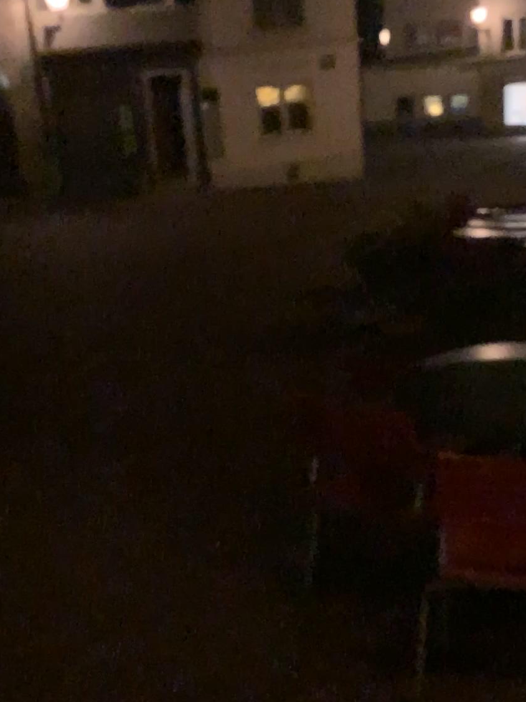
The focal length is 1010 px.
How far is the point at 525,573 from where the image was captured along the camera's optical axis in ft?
9.05

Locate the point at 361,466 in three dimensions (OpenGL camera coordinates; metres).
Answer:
(0.30, -0.36, -3.09)

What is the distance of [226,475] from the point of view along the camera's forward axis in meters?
4.63

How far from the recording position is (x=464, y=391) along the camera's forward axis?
306 cm

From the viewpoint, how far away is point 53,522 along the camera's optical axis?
164 inches

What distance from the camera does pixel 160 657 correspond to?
10.1ft

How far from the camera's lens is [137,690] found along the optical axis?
9.52 feet

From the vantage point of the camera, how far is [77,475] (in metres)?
4.68

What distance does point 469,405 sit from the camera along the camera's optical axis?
304 cm

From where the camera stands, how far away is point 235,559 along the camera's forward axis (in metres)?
3.77
